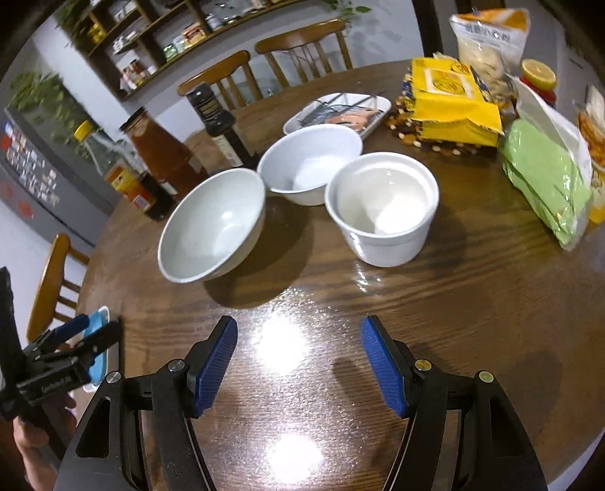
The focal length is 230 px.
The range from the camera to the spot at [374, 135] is 11.2 inches.
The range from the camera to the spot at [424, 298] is 6.6 inches.
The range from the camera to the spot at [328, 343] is 7.1 inches.
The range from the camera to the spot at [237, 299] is 9.2 inches.
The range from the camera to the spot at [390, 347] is 3.4 inches.
